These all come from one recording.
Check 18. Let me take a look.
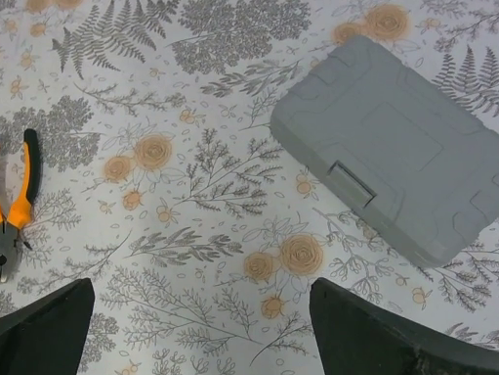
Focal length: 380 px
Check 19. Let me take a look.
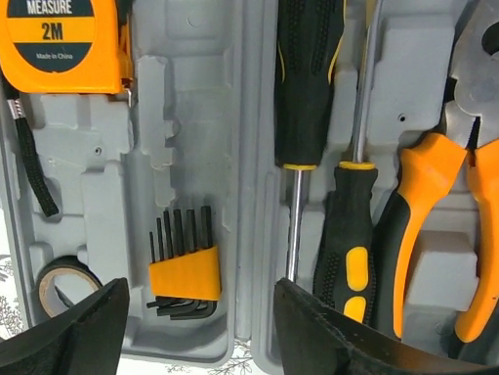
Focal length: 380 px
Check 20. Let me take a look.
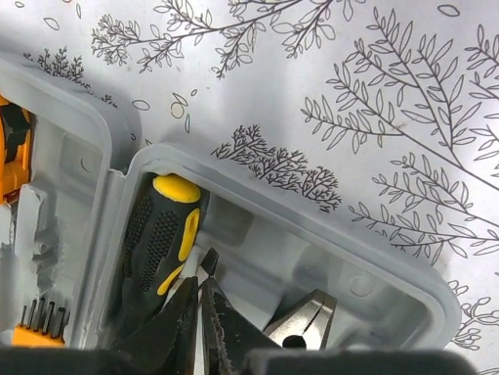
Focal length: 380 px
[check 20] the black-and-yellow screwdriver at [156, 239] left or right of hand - Left.
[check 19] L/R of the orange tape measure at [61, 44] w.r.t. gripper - Left.
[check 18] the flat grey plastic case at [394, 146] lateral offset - Right by 0.161 m.
